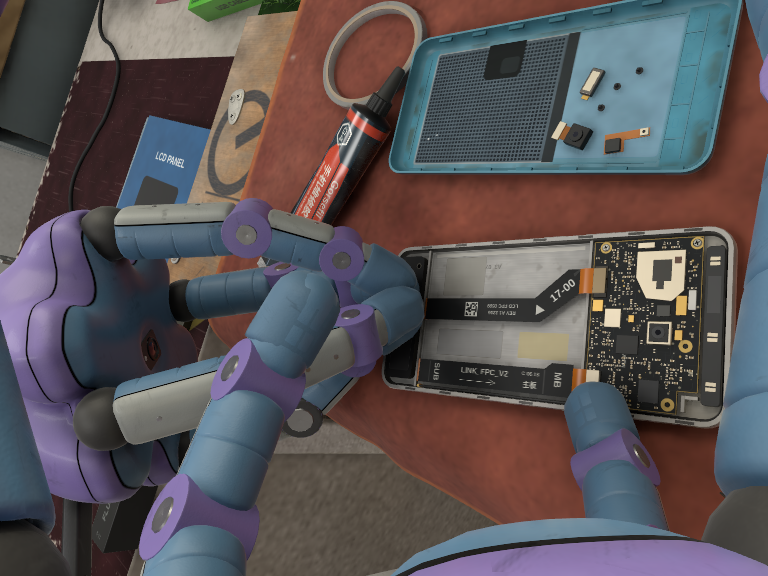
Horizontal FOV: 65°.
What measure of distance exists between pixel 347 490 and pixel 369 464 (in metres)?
0.038

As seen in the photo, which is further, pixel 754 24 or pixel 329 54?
pixel 329 54

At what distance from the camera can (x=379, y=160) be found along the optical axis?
339 mm

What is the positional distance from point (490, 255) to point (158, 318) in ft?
0.533

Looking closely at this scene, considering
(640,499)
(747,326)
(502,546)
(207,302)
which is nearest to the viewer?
(502,546)

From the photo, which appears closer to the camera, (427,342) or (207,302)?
(427,342)

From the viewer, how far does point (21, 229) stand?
184.9 centimetres

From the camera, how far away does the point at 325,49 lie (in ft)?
1.288

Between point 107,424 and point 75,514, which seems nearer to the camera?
point 107,424

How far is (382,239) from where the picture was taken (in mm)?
325

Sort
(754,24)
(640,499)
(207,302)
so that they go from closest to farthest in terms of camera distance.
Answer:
(754,24) < (640,499) < (207,302)

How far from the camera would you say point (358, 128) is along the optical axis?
1.064 feet

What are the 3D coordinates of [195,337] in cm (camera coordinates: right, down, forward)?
(-16.0, 4.2, 51.4)

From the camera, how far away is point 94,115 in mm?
758

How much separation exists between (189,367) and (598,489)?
0.150m

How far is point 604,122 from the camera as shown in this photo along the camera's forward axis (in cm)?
25.5

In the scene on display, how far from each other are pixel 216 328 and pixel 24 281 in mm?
180

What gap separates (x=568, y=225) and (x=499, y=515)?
0.133 meters

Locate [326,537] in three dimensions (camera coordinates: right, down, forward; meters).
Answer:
(-0.064, 0.279, 0.677)

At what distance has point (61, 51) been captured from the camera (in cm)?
84.3

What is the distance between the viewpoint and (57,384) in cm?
22.0

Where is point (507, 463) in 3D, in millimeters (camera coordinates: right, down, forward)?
(52, 73, 253)

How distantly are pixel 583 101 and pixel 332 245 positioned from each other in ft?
0.412
